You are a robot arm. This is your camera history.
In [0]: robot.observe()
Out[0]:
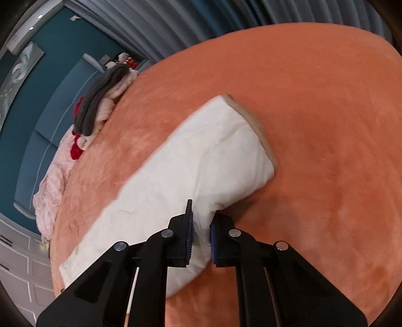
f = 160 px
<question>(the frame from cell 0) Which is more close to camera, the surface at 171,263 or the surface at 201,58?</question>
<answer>That's the surface at 171,263.</answer>
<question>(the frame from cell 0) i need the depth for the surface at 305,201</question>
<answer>8 centimetres from the camera.</answer>
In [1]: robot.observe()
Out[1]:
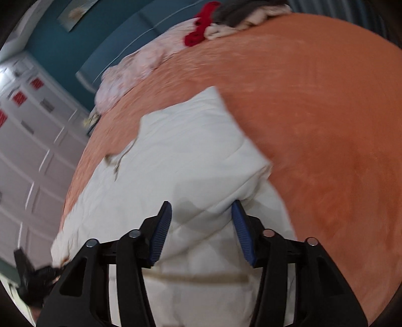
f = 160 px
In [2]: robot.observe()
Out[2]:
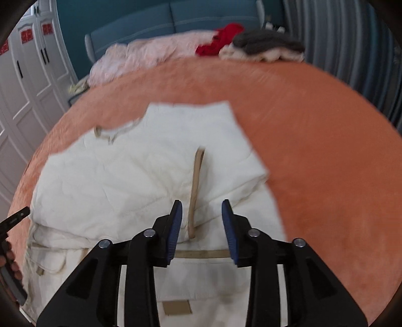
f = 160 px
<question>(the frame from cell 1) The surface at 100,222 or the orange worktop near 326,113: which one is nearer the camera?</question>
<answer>The orange worktop near 326,113 is the nearer one.</answer>
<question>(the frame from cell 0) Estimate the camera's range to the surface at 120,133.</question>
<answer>The camera is 34 centimetres from the surface at 120,133.</answer>
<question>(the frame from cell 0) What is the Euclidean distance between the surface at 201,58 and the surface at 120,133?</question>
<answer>~26 centimetres</answer>
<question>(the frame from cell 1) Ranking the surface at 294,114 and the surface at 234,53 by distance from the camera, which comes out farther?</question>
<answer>That would be the surface at 234,53.</answer>
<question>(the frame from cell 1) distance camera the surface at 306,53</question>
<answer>About 22 centimetres.</answer>
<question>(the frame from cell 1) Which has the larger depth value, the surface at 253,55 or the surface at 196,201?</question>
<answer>The more distant is the surface at 253,55.</answer>
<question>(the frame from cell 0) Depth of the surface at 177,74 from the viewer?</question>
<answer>Depth: 30 centimetres.</answer>
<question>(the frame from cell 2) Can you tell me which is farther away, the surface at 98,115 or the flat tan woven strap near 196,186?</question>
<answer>The surface at 98,115 is farther.</answer>
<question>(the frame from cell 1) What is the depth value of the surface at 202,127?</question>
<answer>It's roughly 19 centimetres from the lens.</answer>
